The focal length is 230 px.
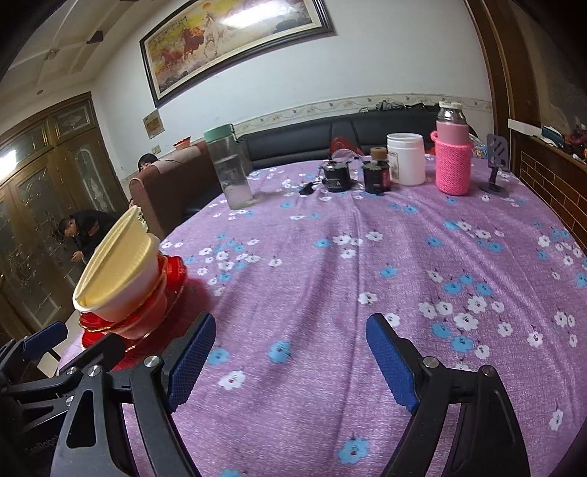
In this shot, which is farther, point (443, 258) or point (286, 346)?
point (443, 258)

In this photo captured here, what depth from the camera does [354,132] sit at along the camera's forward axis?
1.299m

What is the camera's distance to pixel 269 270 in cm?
31.0

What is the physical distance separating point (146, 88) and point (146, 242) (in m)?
2.711

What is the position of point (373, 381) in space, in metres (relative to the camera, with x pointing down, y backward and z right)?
(0.106, -0.156, 0.069)

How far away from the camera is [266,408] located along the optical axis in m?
0.155

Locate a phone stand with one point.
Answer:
(495, 169)

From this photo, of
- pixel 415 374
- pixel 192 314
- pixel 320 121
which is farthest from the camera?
pixel 320 121

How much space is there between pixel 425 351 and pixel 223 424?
0.611ft

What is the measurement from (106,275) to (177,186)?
1417mm

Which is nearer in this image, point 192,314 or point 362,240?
point 192,314

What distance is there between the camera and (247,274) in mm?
311

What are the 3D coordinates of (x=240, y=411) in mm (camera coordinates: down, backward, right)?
(135, -154, -42)

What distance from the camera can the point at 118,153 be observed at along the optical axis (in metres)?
2.298

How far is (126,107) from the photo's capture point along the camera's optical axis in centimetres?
180.6

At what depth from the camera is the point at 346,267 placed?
278 millimetres

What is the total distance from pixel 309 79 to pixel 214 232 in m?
1.591

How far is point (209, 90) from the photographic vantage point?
61.79 inches
